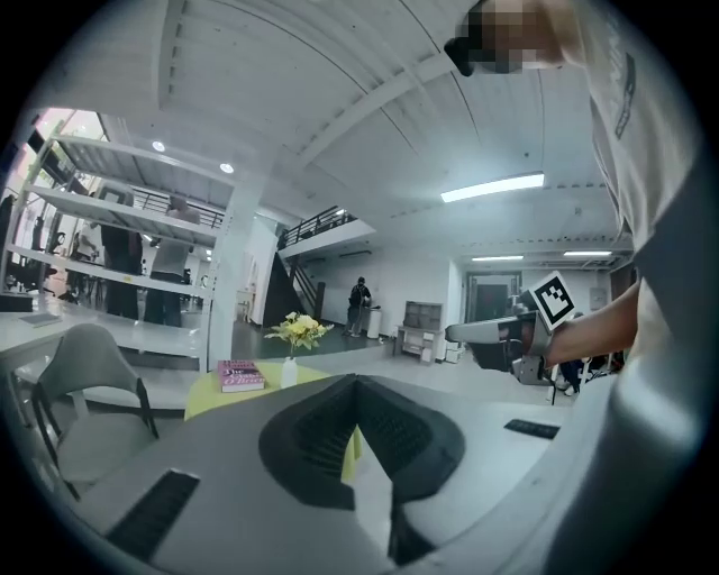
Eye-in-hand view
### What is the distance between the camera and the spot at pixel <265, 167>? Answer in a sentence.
It's roughly 1.58 m from the lens.

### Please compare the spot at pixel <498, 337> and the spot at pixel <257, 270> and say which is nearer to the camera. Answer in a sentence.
The spot at pixel <498, 337> is the nearer one.

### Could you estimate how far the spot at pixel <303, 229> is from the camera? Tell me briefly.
6.79 m or so.

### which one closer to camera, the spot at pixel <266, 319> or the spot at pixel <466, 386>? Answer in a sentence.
The closer one is the spot at pixel <466, 386>.

